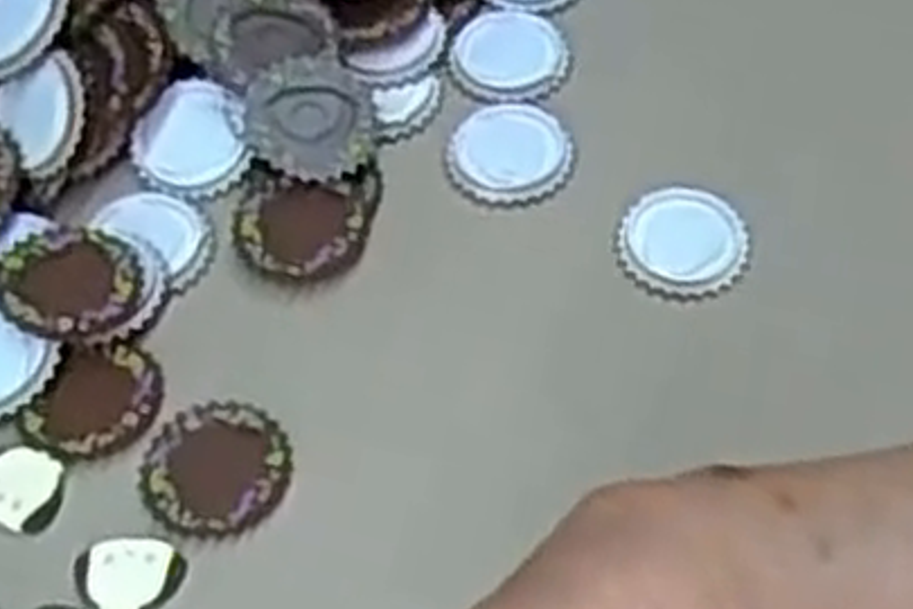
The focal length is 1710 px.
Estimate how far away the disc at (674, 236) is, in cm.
37.5
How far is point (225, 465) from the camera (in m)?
0.34
